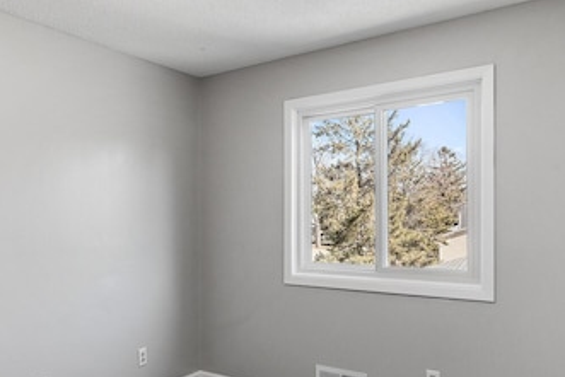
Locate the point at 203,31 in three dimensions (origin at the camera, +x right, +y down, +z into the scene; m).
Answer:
(-0.50, -0.95, 3.00)

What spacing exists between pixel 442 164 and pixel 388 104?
519 millimetres

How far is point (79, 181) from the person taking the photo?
2911mm

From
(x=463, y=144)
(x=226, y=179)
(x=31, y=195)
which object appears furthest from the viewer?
(x=226, y=179)

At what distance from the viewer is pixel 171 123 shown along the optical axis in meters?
3.69

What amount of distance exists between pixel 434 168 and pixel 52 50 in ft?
7.95

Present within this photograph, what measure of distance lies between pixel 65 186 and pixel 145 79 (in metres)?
1.07

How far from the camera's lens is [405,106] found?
10.8ft

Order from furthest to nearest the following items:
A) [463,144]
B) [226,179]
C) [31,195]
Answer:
[226,179], [463,144], [31,195]

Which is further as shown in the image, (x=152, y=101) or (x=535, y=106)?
(x=152, y=101)

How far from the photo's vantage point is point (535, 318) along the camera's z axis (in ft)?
9.12

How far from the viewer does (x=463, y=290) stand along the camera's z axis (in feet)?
9.69

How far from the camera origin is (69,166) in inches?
112

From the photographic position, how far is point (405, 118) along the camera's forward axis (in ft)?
10.9

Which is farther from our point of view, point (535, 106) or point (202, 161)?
point (202, 161)

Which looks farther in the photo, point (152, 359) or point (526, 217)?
point (152, 359)

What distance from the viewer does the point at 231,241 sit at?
3759 mm

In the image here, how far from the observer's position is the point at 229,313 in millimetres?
3718

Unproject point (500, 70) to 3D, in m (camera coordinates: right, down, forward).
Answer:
(1.15, -0.62, 2.94)

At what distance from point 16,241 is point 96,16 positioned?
1341mm

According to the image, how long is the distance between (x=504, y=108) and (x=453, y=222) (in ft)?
2.26

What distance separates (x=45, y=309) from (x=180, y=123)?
177 centimetres

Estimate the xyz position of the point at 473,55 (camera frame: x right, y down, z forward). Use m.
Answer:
(1.03, -0.73, 3.01)
